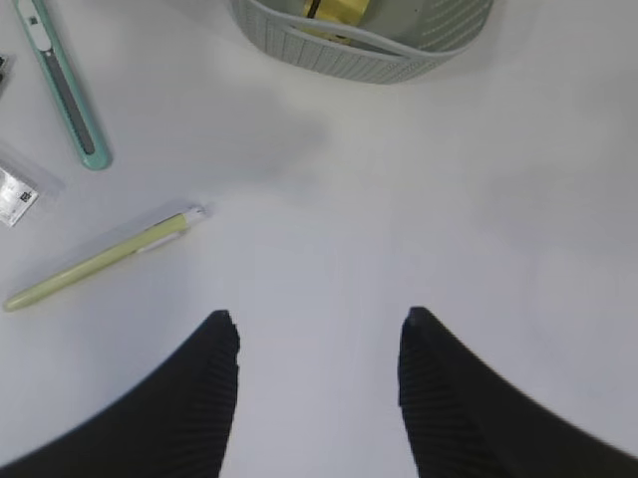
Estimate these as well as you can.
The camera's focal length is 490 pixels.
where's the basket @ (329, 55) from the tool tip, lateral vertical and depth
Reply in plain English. Shift 0.011 m to the right, 0.043 m up and 0.197 m forward.
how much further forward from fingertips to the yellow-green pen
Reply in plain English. Something like 0.167 m.
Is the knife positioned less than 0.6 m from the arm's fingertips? Yes
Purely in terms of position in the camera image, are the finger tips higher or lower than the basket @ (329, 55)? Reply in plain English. The finger tips are lower in the camera image.
